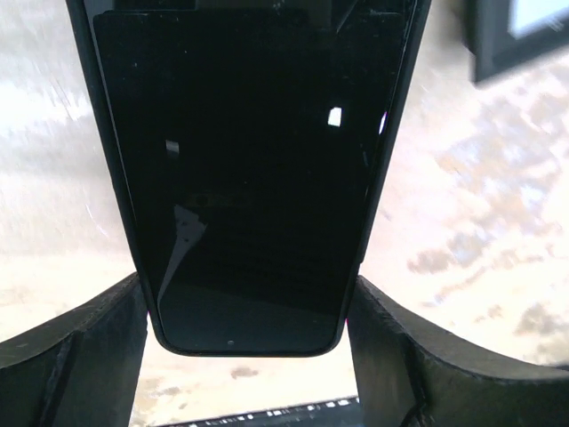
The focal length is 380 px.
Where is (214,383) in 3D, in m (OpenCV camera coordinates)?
(-0.055, 0.133, 0.295)

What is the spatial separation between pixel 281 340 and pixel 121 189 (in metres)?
0.08

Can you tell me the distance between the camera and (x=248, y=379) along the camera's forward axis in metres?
0.30

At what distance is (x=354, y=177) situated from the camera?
3.97 inches

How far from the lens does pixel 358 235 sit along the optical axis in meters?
0.11

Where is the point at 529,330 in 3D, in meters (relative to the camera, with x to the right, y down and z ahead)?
(0.235, 0.112, 0.373)

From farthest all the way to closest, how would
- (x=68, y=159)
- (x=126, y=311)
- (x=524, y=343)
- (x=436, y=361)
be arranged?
1. (x=524, y=343)
2. (x=68, y=159)
3. (x=126, y=311)
4. (x=436, y=361)

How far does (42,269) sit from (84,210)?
45 millimetres

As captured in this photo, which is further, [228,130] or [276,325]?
[276,325]

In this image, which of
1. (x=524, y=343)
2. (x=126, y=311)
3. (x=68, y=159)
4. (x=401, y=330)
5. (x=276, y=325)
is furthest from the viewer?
(x=524, y=343)

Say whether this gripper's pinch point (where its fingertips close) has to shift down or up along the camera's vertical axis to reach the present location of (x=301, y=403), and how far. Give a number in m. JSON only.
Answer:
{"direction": "down", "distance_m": 0.151}

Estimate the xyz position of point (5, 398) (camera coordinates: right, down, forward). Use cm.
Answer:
(-4.6, 3.0, 6.0)

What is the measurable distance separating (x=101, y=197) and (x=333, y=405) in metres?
0.31

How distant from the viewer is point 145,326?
0.431 feet

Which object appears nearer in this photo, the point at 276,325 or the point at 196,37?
the point at 196,37

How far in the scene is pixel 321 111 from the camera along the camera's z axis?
0.09 metres

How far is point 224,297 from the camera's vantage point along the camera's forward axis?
125mm

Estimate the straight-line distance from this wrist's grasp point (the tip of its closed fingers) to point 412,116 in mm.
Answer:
111

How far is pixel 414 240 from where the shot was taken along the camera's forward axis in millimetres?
245

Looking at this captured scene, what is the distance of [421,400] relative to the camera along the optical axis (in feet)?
0.24

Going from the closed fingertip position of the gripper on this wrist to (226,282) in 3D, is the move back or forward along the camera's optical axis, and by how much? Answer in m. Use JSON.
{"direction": "back", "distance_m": 0.026}

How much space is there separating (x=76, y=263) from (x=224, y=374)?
6.00 inches

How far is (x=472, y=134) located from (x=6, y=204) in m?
0.23

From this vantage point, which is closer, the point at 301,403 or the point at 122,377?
the point at 122,377

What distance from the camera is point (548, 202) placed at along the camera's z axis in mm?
254

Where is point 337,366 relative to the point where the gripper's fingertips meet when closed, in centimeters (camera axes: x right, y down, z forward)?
(5.9, 10.4, 17.7)
